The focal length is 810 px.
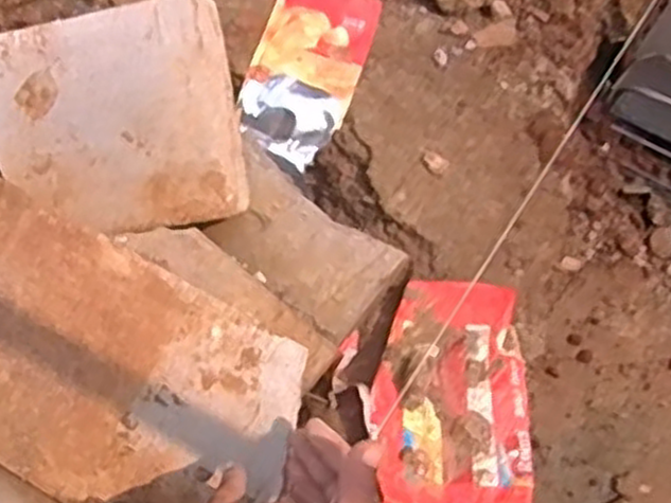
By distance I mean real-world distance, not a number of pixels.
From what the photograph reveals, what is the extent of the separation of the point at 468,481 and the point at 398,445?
2.60 inches

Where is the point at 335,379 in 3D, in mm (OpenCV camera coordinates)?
(-1, 126, 798)

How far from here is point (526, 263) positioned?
2.688 ft

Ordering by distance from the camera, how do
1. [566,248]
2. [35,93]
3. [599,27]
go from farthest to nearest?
1. [599,27]
2. [566,248]
3. [35,93]

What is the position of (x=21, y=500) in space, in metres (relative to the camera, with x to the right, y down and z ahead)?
(-0.260, 0.207, 0.645)

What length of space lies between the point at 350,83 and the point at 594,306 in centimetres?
33.4

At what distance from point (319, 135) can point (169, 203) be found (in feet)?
0.704

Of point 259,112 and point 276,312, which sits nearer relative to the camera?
point 276,312

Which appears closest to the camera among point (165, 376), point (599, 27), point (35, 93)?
point (165, 376)

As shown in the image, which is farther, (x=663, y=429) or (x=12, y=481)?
(x=663, y=429)

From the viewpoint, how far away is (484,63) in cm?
89.3

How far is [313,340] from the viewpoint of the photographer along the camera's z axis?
0.699 metres

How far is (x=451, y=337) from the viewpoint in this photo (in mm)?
782

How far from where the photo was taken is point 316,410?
30.76 inches

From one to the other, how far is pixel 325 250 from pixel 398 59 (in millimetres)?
256

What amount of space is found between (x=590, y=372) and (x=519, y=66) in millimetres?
333

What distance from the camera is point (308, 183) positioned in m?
0.890

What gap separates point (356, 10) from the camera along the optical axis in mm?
901

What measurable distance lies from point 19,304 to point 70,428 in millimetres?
109

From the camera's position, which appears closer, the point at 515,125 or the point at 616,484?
the point at 616,484

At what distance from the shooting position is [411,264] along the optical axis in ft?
2.711

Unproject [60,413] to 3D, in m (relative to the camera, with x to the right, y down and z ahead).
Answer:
(-0.217, 0.129, 0.621)

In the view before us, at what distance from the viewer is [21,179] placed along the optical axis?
724 millimetres
